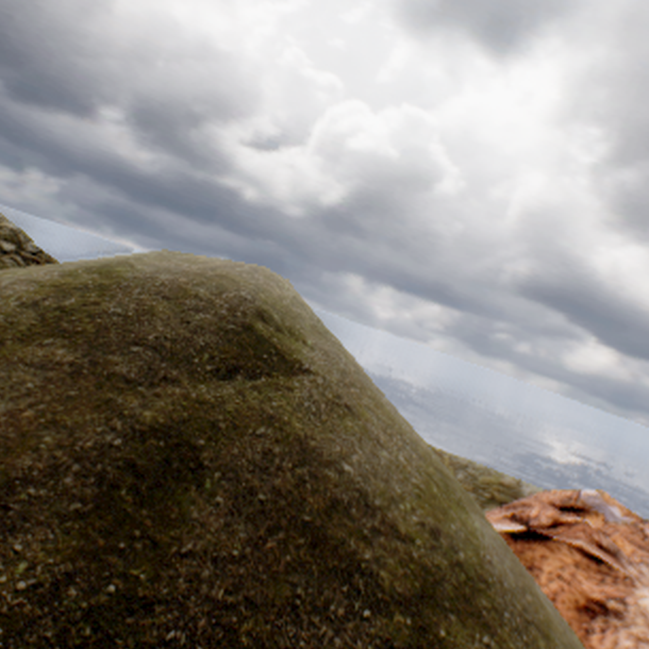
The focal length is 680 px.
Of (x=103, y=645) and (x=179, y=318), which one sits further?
(x=179, y=318)

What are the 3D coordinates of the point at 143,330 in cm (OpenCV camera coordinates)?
(-244, 4, 912)

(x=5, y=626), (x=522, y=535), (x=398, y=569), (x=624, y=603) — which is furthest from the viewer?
(x=522, y=535)

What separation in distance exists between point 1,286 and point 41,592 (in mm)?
5236

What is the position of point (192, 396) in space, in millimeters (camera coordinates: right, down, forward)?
(-1614, 823, 8369)

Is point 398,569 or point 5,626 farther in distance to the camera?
point 398,569

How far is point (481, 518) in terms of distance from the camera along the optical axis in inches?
428

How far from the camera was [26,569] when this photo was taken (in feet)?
20.4

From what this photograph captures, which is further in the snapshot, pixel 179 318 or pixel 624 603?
pixel 624 603

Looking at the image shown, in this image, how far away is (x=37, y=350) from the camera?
28.0 feet

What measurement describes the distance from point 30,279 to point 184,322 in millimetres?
2653

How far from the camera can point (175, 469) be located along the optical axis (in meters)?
7.46

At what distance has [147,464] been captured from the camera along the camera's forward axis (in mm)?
7404

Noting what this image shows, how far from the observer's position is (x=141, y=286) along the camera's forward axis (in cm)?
1010

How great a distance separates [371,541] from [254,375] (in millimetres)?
2559

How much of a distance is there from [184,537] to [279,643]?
1288 millimetres

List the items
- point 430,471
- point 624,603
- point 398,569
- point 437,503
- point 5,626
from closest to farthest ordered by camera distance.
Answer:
1. point 5,626
2. point 398,569
3. point 437,503
4. point 430,471
5. point 624,603

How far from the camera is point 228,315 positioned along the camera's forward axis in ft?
32.1

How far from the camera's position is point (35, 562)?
6296mm

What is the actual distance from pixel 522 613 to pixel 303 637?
3.61 meters

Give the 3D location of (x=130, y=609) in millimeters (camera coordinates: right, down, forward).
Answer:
(-1690, 2398, 6231)

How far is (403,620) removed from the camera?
23.7 feet

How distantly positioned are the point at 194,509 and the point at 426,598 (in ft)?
8.45
